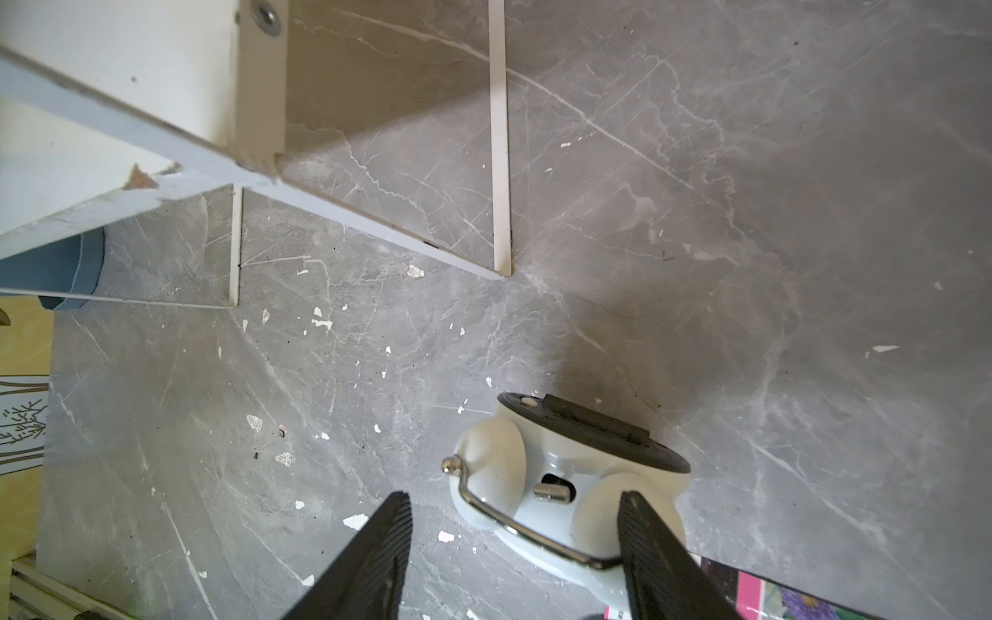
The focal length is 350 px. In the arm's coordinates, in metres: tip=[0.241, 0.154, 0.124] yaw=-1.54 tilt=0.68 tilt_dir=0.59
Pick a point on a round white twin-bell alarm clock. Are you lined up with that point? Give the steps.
Round white twin-bell alarm clock: at (563, 455)
Going straight down, the gripper lands at: (528, 490)
Error right in the image ≈ 0.009 m
Error up in the image ≈ 0.009 m
Image right, in the arm's axes = (cos(yaw), sin(yaw)) = (cos(-1.54), sin(-1.54)) = (0.031, -1.000)
Image up, in the arm's axes = (-sin(yaw), cos(yaw)) = (1.000, 0.031)
Move = error right × image right + error up × image up = 0.009 × (0.031, -1.000) + 0.009 × (1.000, 0.031) = (0.009, -0.009) m
New position = tip + move = (0.241, 0.154) + (0.009, -0.009) = (0.250, 0.145) m
Length of the move = √(0.009² + (-0.009)²) = 0.013 m
Lined up (within 0.02 m)? 0.013 < 0.02, so yes
